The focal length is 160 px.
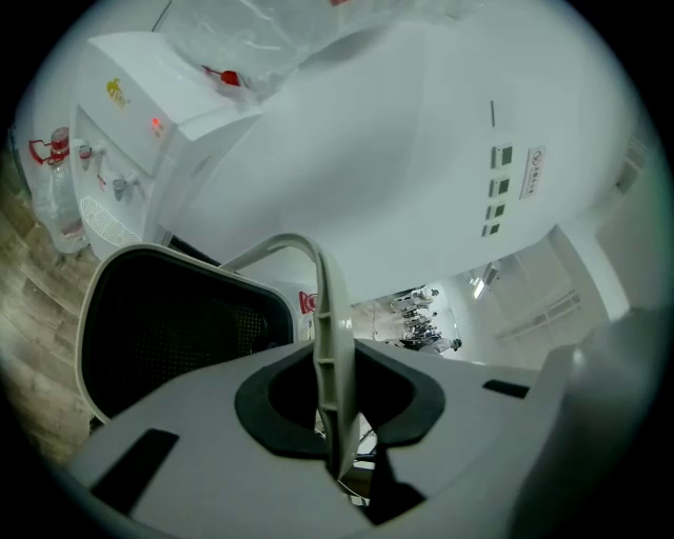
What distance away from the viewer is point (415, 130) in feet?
0.971

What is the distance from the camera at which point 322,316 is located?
94 mm

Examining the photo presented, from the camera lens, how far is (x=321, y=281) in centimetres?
10.0

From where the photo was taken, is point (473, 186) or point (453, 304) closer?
point (473, 186)

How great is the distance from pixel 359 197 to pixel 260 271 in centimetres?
61.4

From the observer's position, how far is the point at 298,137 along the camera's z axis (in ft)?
1.043

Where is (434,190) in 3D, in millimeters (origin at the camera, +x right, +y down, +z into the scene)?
(318, -245, 434)

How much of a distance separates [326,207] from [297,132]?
24.0 centimetres

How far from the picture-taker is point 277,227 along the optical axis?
1.835 ft

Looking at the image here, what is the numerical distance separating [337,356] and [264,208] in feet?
1.735

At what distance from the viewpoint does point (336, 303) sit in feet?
0.311

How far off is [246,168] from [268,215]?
6.76 inches

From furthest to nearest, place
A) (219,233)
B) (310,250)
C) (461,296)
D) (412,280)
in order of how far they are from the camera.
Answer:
(461,296), (412,280), (219,233), (310,250)

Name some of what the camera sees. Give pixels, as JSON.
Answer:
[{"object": "handle", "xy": [330, 348]}]

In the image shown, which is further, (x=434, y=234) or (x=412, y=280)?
(x=412, y=280)

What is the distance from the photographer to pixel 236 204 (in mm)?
463

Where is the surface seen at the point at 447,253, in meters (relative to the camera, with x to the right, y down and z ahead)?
(0.559, -0.065, 0.700)

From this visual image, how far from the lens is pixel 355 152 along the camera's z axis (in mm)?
354
